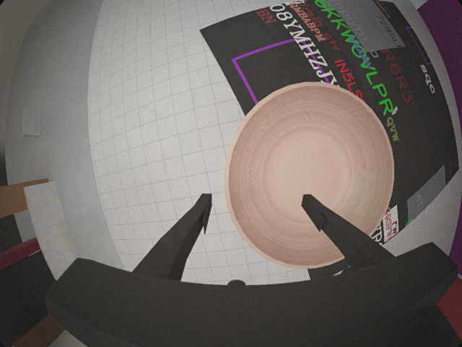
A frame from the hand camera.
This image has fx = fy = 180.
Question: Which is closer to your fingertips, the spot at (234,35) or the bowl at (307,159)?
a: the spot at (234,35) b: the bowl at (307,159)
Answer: b

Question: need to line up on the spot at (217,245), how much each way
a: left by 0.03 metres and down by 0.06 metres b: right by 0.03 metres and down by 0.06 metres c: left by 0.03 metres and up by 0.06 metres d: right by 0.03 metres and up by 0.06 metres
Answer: a

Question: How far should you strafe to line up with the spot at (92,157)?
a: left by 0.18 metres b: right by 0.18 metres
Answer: a

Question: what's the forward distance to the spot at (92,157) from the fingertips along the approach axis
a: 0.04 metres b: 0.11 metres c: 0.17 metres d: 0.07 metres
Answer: a

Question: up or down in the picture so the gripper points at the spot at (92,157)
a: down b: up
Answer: b

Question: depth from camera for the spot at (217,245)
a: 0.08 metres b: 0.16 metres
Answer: b

